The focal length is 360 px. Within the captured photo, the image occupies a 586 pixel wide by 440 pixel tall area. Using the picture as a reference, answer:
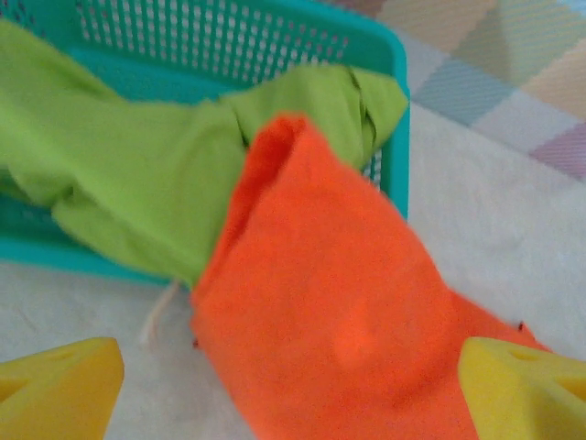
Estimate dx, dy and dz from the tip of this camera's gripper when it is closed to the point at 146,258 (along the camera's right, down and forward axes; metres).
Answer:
(-0.077, -0.015, 0.101)

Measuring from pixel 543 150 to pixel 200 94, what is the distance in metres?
0.425

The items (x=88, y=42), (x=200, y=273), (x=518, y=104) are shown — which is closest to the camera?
(x=200, y=273)

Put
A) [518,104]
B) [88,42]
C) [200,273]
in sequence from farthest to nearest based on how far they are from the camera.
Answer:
[518,104], [88,42], [200,273]

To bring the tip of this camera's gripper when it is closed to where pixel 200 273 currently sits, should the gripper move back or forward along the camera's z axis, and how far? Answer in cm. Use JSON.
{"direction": "forward", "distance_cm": 8.9}

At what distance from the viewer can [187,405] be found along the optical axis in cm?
29.7

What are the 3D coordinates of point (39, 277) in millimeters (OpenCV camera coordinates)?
(-208, 47, 298)

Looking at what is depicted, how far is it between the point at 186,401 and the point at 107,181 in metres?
0.211

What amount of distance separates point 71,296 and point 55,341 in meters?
0.037

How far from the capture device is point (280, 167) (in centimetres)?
18.4

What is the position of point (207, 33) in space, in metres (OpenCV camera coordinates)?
(-0.075, -0.175, 0.334)

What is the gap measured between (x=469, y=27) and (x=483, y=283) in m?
0.266

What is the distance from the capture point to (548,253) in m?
0.432

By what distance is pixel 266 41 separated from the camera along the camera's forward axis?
0.337m

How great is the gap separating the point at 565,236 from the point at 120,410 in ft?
1.723

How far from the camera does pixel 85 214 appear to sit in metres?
0.198

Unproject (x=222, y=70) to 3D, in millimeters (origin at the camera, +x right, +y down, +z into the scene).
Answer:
(-67, -156, 369)

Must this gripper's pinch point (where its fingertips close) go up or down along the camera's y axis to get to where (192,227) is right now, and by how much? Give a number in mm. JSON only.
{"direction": "up", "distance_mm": 32}

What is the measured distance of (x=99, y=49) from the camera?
1.173 ft

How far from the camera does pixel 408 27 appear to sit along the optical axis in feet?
1.189

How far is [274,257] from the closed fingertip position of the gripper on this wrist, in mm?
90

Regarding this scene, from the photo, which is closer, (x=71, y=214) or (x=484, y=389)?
(x=484, y=389)

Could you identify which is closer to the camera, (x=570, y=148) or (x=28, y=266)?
(x=28, y=266)

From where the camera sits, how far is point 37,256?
21.0 cm

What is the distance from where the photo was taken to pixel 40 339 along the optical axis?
0.938 feet

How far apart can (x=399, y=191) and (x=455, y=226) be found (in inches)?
6.70
